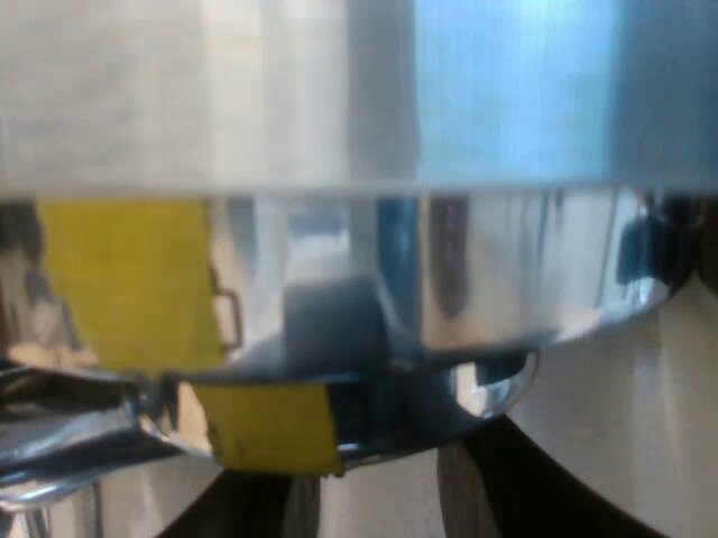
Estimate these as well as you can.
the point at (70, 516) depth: 175 millimeters
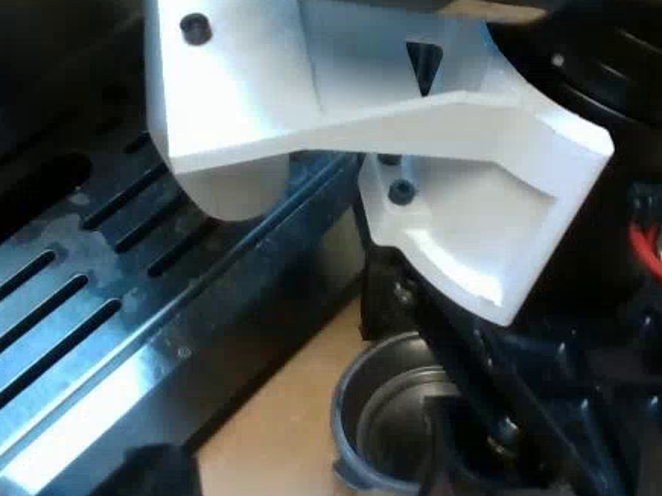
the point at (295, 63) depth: 159 millimeters
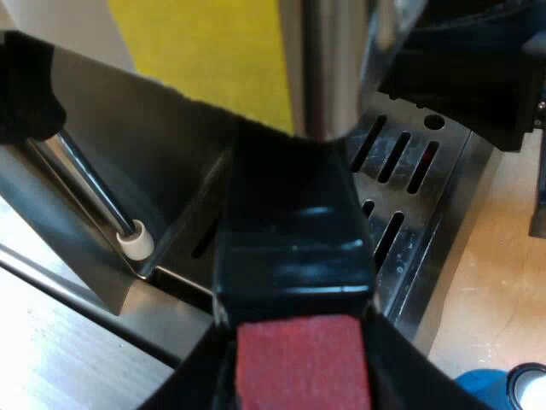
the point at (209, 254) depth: 250 millimeters
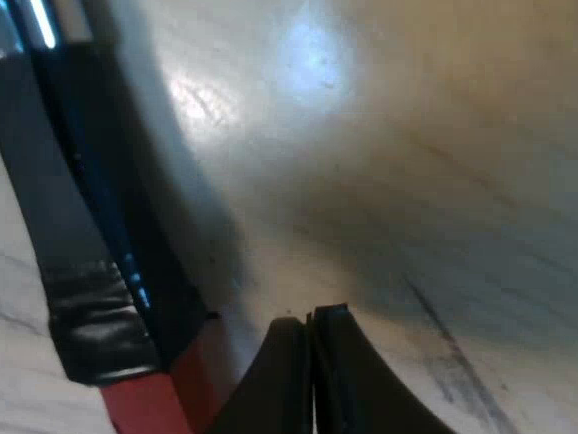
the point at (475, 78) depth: 124 millimeters
